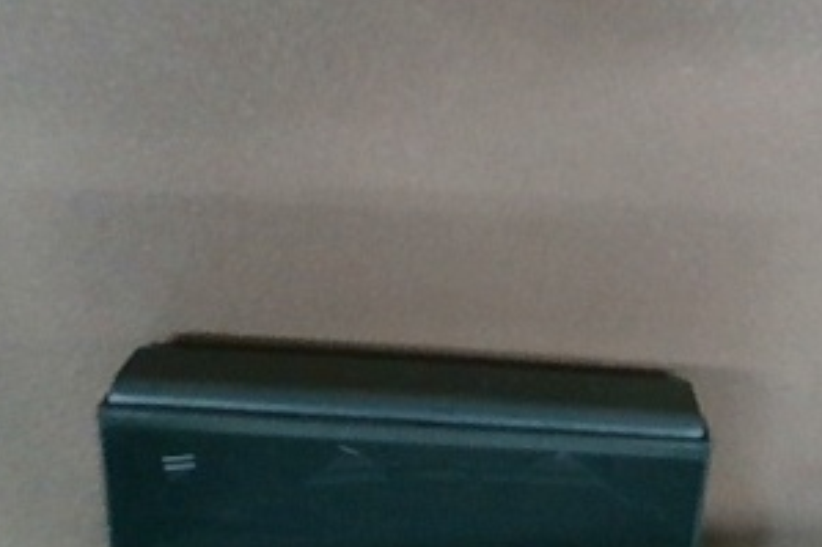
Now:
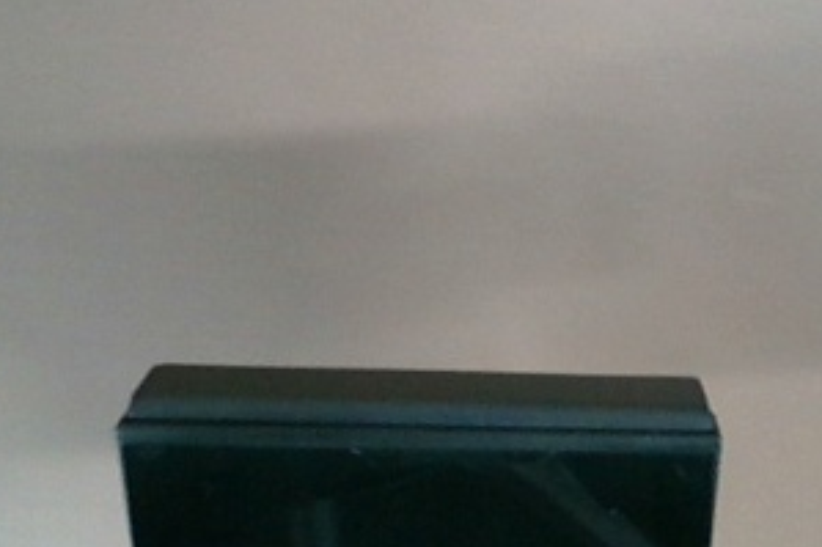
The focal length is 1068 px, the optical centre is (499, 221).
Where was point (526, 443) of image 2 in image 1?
moved
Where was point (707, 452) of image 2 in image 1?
on the gripper
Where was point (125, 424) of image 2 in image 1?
on the gripper
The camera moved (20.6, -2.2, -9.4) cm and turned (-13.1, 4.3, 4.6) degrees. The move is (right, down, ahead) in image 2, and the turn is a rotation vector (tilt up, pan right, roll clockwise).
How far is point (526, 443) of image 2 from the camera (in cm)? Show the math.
Same point in image 1: it moved, so can't triangulate
Estimated depth ≈ 11.9 cm
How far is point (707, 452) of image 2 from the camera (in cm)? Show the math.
Same point in image 1: it moves with the camera, so can't triangulate
Estimated depth ≈ 11.9 cm
